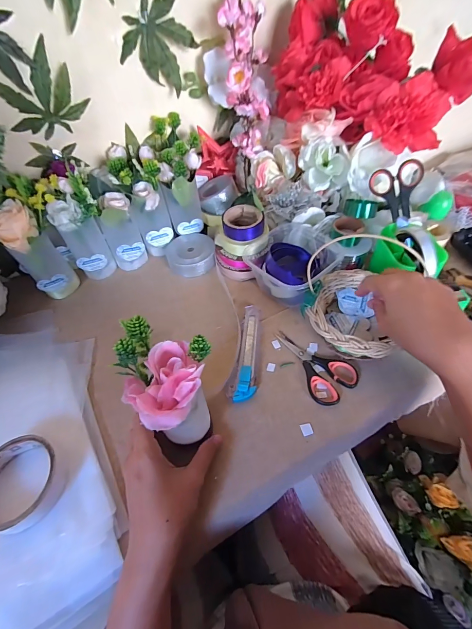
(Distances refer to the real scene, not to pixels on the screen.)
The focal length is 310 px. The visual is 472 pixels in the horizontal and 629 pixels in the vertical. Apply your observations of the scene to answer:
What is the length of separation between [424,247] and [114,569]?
0.466 metres

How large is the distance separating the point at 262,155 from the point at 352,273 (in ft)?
0.798

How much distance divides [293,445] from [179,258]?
0.338 meters

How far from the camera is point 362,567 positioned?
0.372 m

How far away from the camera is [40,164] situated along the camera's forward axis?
1.566 ft

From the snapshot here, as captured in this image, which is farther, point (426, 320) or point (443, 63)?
point (443, 63)

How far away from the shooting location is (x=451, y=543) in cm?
55.0

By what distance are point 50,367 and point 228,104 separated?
473 millimetres

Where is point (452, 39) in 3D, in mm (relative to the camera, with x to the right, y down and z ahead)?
(281, -357, 405)

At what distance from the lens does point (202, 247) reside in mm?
520

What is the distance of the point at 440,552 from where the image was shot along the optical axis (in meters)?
0.582

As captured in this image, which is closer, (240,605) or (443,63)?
(240,605)

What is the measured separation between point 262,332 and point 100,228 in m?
0.301

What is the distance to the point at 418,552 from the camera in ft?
1.928

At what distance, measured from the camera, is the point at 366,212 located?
1.539 ft

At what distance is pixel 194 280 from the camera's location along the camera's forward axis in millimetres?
519

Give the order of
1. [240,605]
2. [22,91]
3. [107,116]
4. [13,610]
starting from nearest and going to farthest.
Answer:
[13,610]
[240,605]
[22,91]
[107,116]

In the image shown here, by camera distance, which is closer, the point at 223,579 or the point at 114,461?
the point at 114,461

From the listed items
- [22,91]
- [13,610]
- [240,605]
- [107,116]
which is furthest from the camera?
[107,116]

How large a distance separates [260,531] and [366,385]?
25.2 cm

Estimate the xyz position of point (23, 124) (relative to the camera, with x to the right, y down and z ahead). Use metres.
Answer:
(-0.295, -0.263, 0.433)

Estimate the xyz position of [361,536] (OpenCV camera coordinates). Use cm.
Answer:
(15.7, 27.7, 39.0)

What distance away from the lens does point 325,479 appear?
1.388 ft
